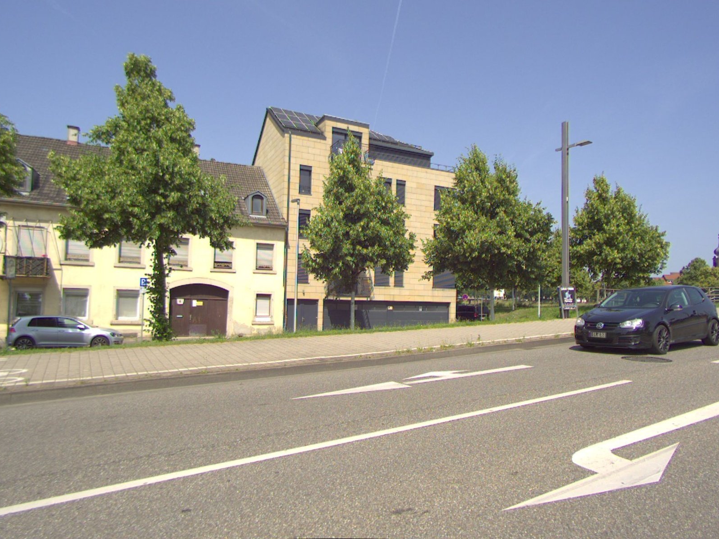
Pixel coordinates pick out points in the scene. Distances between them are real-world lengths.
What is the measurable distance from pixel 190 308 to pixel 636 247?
23533 mm

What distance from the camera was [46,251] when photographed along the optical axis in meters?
21.1

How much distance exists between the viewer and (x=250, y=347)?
926 centimetres

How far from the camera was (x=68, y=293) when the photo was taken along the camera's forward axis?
862 inches

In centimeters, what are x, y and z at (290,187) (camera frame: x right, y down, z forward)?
(-430, -482, 2710)

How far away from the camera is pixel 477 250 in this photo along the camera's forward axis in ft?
60.2

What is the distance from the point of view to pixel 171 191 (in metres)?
12.1

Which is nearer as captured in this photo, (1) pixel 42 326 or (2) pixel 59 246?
(1) pixel 42 326

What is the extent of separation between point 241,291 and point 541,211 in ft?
53.3

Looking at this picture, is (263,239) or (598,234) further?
(263,239)

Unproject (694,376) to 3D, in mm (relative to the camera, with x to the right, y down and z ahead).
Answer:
(5171, 1599, 7060)

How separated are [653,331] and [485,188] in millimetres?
9999

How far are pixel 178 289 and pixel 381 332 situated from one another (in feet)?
52.7

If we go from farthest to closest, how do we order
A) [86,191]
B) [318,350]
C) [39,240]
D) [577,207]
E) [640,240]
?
[577,207], [640,240], [39,240], [86,191], [318,350]

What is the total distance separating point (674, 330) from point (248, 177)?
2559 centimetres

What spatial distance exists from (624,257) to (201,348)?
22.0m

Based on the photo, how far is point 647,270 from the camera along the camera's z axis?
2418 centimetres

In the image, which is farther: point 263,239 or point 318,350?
point 263,239

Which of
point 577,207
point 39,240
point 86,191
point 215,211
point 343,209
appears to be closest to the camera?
point 86,191

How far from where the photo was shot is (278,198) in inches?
1066

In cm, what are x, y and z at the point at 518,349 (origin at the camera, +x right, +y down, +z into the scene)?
(365, 178, 1036)

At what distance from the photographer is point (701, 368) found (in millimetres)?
7762

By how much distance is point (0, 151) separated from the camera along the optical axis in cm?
1299
